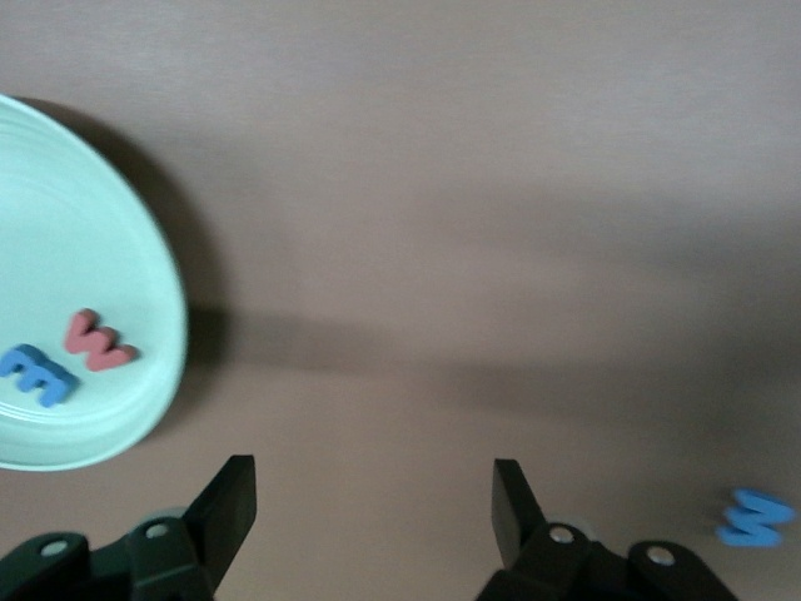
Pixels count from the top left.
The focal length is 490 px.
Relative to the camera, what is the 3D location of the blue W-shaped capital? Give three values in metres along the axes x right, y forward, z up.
(0.215, 0.293, -0.128)
